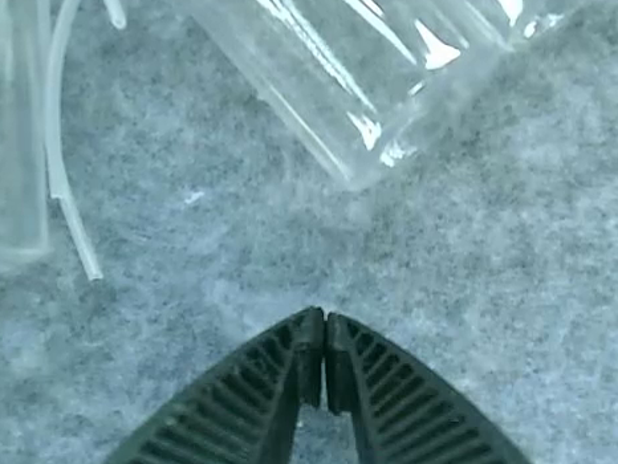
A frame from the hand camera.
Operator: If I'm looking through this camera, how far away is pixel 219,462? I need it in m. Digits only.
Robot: 0.089
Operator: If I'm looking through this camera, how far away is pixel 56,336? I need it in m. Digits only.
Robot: 0.147
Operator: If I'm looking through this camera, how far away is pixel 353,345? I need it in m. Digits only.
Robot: 0.114
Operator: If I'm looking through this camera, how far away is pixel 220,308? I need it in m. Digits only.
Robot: 0.141
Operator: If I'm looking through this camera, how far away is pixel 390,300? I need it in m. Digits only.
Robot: 0.134
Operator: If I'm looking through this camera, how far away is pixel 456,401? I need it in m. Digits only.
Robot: 0.097
